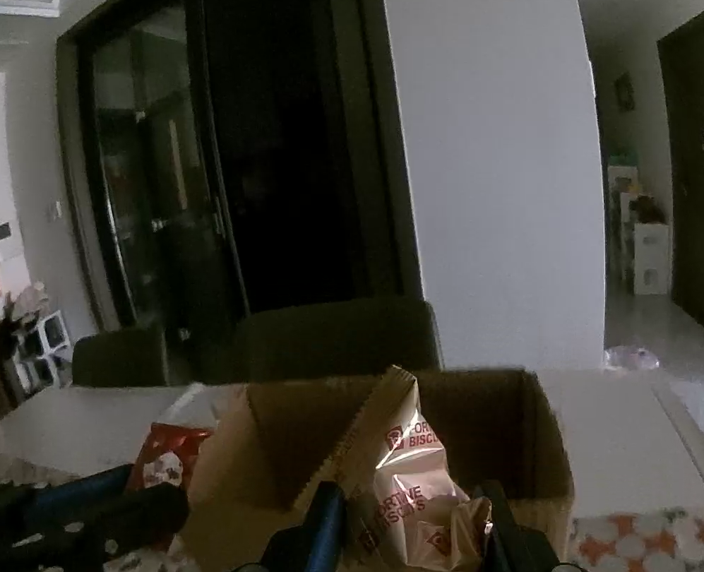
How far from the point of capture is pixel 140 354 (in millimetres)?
849

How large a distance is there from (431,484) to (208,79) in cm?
177.6

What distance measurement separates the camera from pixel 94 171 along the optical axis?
1.745 metres

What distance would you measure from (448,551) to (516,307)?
131.2 centimetres

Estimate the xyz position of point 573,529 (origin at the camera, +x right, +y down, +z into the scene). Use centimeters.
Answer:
(18.6, 20.1, 29.1)

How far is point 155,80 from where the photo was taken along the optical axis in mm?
1583

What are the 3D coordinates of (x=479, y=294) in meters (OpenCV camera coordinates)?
(0.397, 0.021, 1.324)

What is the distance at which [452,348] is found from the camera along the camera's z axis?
1.396 metres

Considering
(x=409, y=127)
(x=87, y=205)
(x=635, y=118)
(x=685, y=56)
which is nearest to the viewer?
(x=409, y=127)

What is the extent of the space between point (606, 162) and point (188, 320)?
3555mm

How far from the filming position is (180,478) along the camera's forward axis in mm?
141

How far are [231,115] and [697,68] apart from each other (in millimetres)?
2691

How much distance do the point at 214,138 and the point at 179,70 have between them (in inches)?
14.70

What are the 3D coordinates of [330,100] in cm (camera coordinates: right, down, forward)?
(-9.4, -67.5, 148.1)

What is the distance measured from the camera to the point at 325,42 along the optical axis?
1.425m

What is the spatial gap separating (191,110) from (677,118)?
303.0 cm

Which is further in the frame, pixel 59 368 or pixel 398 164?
pixel 59 368

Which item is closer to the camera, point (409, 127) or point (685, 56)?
point (409, 127)

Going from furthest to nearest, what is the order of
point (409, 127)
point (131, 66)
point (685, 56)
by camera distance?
point (685, 56)
point (131, 66)
point (409, 127)

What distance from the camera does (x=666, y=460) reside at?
0.334m

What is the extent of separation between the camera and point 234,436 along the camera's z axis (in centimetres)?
31.0

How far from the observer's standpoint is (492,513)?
0.292 feet

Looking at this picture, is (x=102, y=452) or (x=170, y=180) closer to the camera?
(x=102, y=452)
